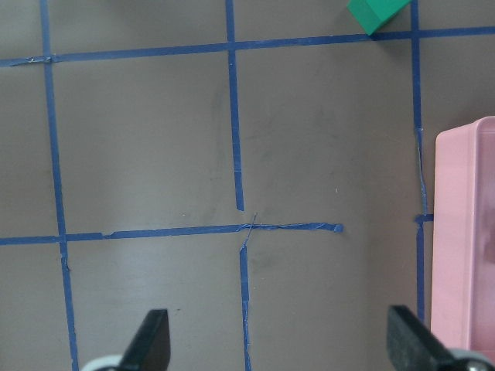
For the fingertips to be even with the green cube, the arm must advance 283 mm.
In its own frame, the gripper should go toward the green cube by 129 mm right and 231 mm up.
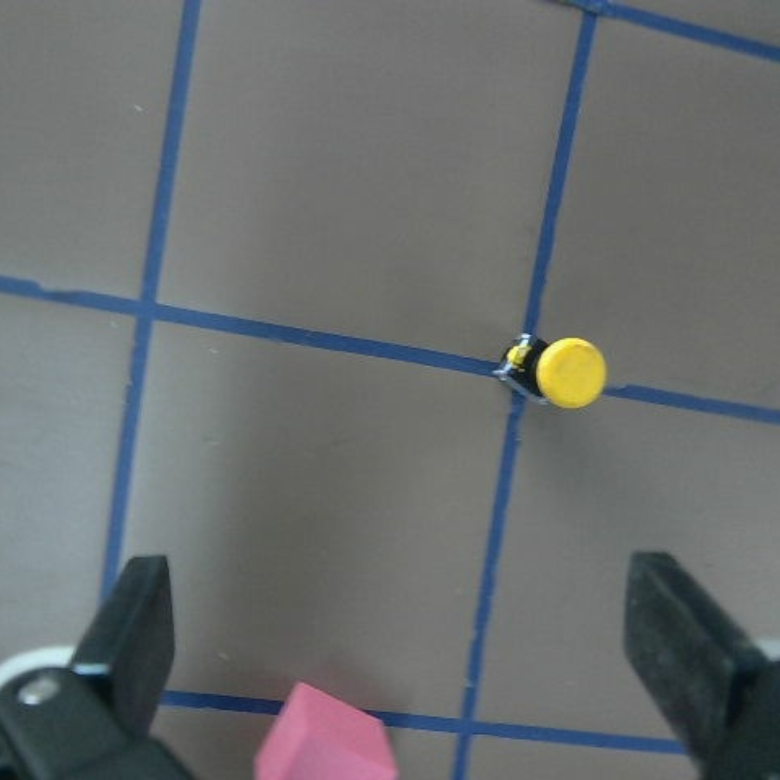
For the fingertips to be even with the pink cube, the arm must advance 226 mm.
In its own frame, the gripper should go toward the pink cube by 29 mm left and 208 mm down.
